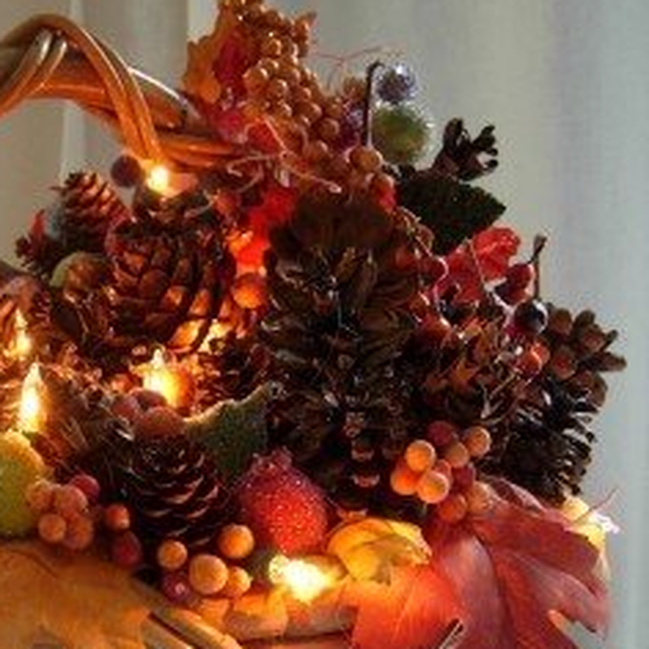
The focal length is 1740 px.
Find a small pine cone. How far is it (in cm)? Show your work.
Position in the image: (559, 408)
Opposite edges: (534, 493), (589, 312)
Apparent size = √((589 − 534)² + (493 − 312)²) = 189 px
Physical size ≈ 6.0 cm
Depth = focal length × physical size ÷ apparent size = 1740 × 6.0 ÷ 189 = 55.2 cm
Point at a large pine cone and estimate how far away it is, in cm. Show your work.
Position in the image: (345, 345)
Opposite edges: (339, 202), (350, 512)
Apparent size = √((350 − 339)² + (512 − 202)²) = 310 px
Physical size ≈ 9.1 cm
Depth = focal length × physical size ÷ apparent size = 1740 × 9.1 ÷ 310 = 51.1 cm
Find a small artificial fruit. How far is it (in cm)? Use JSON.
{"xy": [4, 485], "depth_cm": 48.1}
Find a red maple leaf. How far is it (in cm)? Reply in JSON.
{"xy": [515, 631], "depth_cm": 48.4}
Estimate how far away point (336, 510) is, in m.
0.505
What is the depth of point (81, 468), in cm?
50.1
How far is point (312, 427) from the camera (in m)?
0.502
